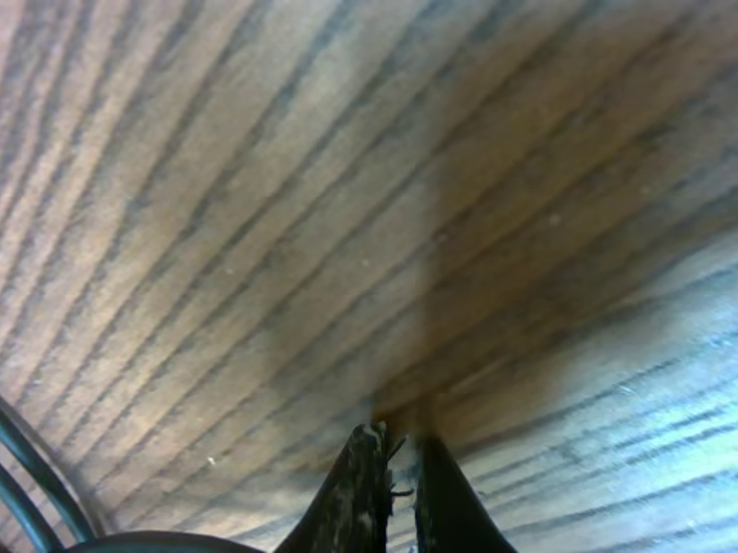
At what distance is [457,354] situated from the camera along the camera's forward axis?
86 mm

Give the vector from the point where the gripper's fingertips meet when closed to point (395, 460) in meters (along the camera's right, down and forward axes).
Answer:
(-0.002, 0.003, 0.005)

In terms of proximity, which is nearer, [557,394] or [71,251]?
[557,394]

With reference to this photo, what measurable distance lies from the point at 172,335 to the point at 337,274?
4.1cm

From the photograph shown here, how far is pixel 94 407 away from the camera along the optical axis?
0.407 ft

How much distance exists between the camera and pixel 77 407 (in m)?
0.126

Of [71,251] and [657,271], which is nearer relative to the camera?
[657,271]

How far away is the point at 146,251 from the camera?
0.100 meters

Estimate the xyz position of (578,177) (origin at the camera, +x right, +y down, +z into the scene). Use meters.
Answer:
(0.030, -0.014, 0.068)

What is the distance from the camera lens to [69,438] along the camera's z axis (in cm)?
13.2

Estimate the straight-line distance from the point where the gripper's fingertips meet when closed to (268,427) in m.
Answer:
0.032

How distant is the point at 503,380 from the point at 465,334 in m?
0.011

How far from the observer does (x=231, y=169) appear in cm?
8.6

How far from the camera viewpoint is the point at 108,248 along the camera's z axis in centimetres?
10.2

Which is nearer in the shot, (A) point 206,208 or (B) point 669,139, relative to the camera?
(B) point 669,139

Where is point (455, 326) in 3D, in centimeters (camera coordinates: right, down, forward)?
(1.5, 0.8, 8.4)

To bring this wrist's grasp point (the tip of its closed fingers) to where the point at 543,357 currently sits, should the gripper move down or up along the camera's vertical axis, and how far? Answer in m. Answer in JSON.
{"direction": "up", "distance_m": 0.021}

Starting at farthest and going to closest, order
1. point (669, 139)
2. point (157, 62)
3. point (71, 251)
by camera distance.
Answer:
1. point (71, 251)
2. point (157, 62)
3. point (669, 139)

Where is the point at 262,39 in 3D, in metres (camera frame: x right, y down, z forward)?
(-0.016, -0.036, 0.076)

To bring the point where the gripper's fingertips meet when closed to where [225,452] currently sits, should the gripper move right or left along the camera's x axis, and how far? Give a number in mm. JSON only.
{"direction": "left", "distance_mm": 40}

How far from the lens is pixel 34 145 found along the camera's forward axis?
0.098 m

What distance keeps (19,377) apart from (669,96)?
0.149 metres

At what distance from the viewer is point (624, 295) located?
0.073m

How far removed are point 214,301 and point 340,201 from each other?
0.114ft

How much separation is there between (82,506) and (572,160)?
0.152m

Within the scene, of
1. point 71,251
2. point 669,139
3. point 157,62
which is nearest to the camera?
point 669,139
